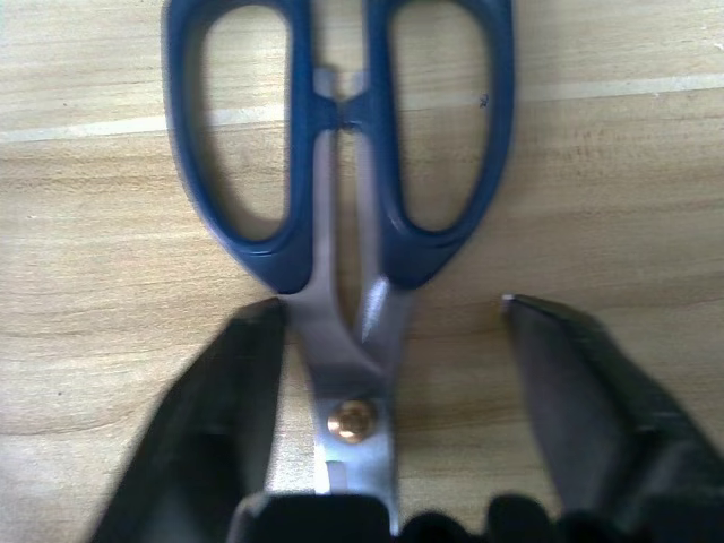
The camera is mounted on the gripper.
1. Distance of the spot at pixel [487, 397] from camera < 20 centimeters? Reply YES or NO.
YES
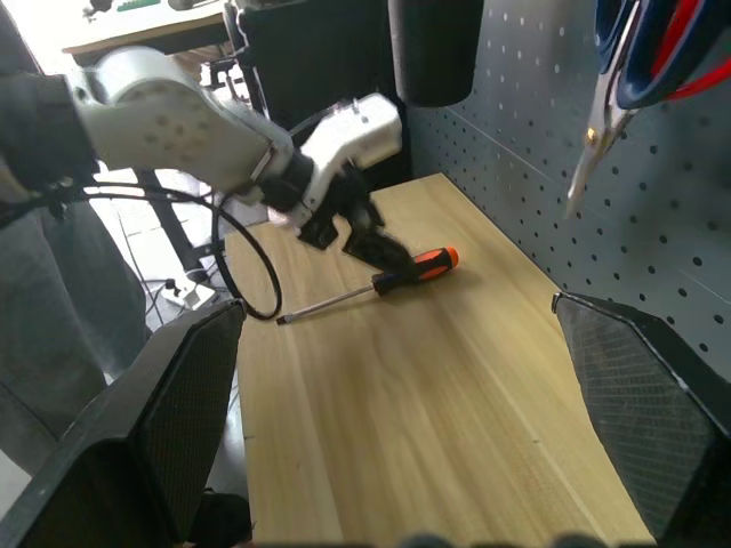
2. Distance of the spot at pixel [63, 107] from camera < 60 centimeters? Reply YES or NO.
YES
